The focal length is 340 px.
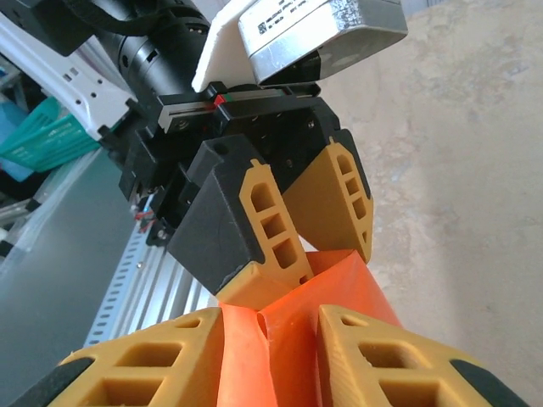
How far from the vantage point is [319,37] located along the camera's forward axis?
103mm

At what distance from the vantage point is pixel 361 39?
0.362ft

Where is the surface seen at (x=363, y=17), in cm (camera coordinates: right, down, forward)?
(2.7, -5.4, 9.7)

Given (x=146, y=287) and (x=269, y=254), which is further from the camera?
(x=146, y=287)

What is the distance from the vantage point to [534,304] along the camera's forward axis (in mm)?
229

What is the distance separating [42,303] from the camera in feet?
1.70

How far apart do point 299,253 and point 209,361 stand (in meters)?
0.06

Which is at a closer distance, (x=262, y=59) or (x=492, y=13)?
(x=262, y=59)

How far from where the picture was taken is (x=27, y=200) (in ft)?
2.49

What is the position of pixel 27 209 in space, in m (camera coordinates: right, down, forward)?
(-0.549, 0.019, 0.751)

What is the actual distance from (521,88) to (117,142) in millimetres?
448

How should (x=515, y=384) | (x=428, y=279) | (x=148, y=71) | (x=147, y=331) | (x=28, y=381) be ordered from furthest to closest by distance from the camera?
(x=28, y=381), (x=428, y=279), (x=515, y=384), (x=148, y=71), (x=147, y=331)

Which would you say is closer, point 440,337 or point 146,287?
point 440,337

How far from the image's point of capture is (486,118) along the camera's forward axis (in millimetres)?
342

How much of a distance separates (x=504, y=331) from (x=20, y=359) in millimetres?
570

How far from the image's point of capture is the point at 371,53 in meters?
0.13

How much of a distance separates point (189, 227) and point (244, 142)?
4.0 cm

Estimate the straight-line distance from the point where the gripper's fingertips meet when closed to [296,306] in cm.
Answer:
0.9

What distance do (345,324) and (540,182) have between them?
0.29m

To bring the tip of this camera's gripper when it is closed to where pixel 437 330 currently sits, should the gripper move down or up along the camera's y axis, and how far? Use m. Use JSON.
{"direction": "down", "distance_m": 0.062}

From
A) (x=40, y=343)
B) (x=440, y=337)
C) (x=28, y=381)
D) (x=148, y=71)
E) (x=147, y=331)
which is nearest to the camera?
(x=147, y=331)

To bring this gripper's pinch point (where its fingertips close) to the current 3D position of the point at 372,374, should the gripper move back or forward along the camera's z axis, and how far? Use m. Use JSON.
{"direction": "back", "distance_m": 0.034}

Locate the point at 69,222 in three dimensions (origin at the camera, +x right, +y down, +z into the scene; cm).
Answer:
(-39.2, 4.1, 65.1)

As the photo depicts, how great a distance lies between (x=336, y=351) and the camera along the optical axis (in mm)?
71

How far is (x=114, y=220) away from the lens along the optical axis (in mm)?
571

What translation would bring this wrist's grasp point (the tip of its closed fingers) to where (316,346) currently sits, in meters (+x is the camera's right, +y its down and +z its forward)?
(0.013, 0.008, 0.002)

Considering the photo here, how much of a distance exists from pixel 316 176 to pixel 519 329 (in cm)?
18.5
